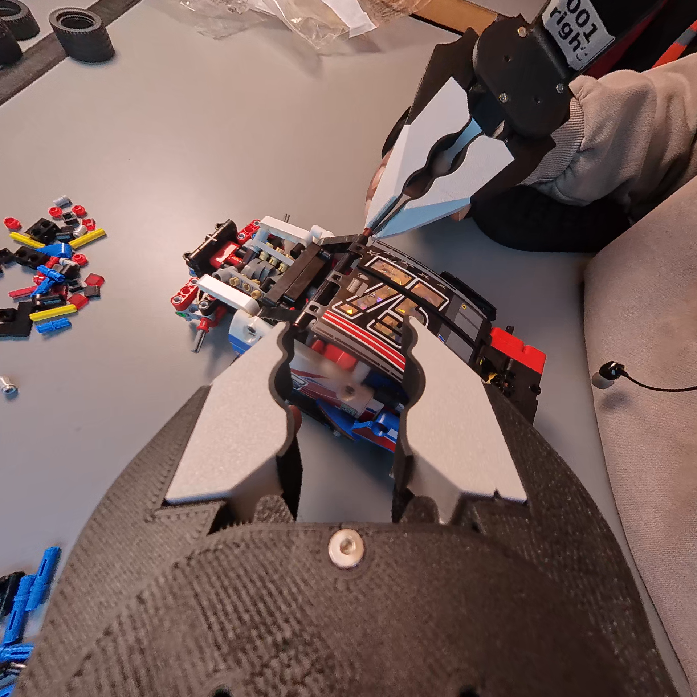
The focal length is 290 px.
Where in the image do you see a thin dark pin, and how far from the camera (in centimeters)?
[365, 238], 17.5 centimeters

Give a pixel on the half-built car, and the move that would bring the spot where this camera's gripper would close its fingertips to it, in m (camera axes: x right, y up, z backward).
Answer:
[362,313], offset (0.007, 0.004, 0.002)

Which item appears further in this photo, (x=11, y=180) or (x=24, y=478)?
(x=11, y=180)

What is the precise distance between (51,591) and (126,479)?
0.150 m

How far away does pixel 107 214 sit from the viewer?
226mm

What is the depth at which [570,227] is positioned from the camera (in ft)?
0.958

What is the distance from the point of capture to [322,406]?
0.165 metres

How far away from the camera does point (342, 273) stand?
0.163m

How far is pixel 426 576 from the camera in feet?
0.154

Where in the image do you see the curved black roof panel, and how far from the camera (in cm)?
(392, 305), 15.6 cm

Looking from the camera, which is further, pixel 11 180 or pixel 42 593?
pixel 11 180

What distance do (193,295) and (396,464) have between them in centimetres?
17.2

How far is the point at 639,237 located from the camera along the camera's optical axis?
0.244 m

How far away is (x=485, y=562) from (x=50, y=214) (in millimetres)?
320

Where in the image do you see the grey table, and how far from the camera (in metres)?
(188, 132), 0.275 metres

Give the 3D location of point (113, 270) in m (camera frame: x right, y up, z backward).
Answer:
(-0.168, 0.055, -0.209)

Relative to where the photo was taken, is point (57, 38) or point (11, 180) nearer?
point (11, 180)

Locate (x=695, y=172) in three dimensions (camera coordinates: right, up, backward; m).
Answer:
(0.316, 0.160, -0.266)

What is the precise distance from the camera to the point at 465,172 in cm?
17.9

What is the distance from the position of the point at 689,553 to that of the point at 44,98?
586 millimetres

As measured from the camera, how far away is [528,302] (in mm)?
269
